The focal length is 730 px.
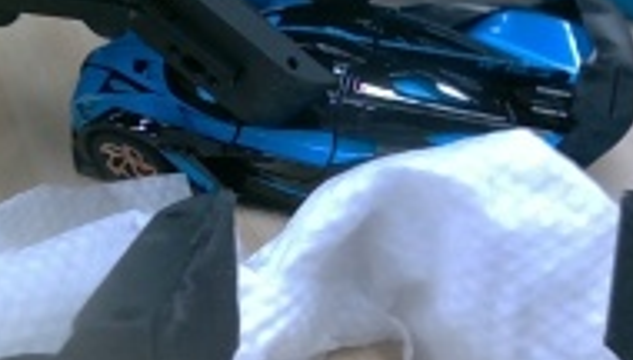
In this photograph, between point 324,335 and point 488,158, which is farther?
point 324,335

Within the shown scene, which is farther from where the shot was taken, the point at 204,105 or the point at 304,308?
the point at 204,105

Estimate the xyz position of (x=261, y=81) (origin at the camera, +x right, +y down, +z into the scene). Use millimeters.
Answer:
(-11, -21, 157)

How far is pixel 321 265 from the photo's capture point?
0.439 feet

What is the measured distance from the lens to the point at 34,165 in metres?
0.216

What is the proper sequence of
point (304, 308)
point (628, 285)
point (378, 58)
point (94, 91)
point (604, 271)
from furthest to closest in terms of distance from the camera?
point (94, 91) > point (378, 58) > point (304, 308) > point (604, 271) > point (628, 285)

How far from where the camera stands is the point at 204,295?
83 millimetres

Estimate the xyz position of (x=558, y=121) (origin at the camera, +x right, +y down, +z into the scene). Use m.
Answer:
(0.055, -0.013, 0.161)

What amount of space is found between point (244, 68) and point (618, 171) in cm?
9.9

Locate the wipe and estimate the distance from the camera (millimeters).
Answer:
(458, 251), 124 millimeters

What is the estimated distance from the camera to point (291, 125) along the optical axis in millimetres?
174

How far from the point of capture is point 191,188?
0.193 metres

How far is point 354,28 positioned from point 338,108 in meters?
0.025

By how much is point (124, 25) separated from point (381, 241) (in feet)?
0.231

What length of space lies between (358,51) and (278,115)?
2.6 centimetres

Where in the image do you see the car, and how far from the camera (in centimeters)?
(408,78), 17.1 centimeters

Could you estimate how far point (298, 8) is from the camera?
0.194 m

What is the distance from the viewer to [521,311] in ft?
0.398

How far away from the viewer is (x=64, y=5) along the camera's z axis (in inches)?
5.74
